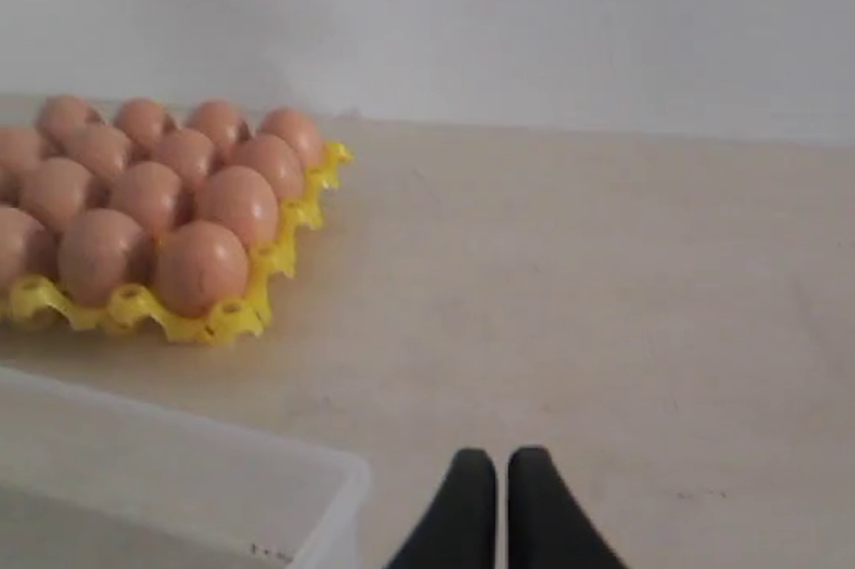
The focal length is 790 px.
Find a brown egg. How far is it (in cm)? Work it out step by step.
Pixel: (202, 260)
Edges: (156, 290), (240, 246)
Apparent span = sqrt((240 - 156)**2 + (290 - 246)**2) = 95 px
Real span ~ 4.6 cm
Distance from the camera = focal length * real span / apparent span = 790 * 4.6 / 95 = 38.3 cm
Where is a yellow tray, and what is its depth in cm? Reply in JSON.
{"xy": [34, 303], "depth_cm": 38.0}
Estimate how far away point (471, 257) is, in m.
0.506
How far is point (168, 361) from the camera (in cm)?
41.0
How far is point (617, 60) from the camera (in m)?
0.636
